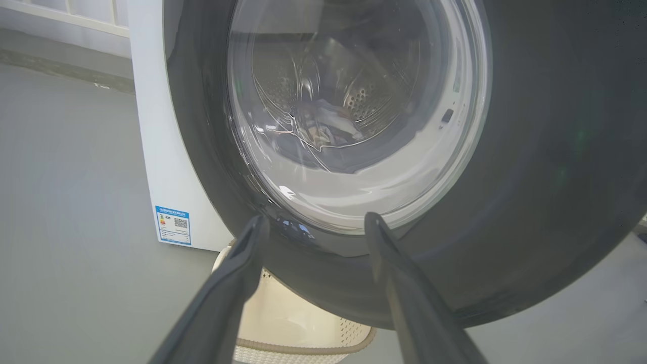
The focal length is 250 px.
distance camera the spot at (81, 197)
a: 42.7 cm
b: 59.9 cm
Answer: b
For this image, determine the depth of the spot at (175, 190).
a: 46.1 cm
b: 461.0 cm
c: 214.0 cm
d: 99.3 cm
Answer: a
What's the distance from my viewpoint to the spot at (143, 206)?
a: 188.8 cm
b: 62.9 cm
c: 36.3 cm
d: 109.0 cm
Answer: b
Determine whether the spot at (103, 97) or the spot at (307, 290) is closer to the camera.
a: the spot at (103, 97)
b: the spot at (307, 290)
Answer: b
